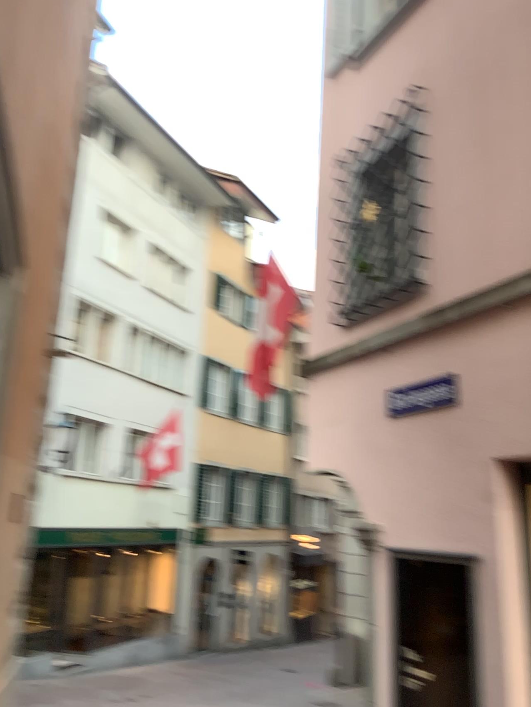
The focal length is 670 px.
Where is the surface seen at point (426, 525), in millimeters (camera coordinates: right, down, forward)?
(1071, 1142, 4437)

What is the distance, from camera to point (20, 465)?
3.34m

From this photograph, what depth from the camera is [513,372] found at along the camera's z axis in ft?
12.8

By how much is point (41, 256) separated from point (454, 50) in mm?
3487

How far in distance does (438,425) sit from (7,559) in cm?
273

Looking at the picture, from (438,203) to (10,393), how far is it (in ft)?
10.5

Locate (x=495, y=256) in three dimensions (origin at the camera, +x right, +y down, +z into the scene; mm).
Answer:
(1436, -606, 4136)

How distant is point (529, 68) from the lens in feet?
13.4

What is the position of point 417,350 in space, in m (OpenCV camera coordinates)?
(1.09, -0.02, 4.80)

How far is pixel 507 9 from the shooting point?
14.3ft

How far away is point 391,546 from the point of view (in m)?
4.69

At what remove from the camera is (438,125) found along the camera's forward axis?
4.89 m

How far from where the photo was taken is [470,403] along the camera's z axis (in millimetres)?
4195

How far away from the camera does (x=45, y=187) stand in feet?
9.93

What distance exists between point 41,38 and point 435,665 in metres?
4.03

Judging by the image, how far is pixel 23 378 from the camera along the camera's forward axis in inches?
123
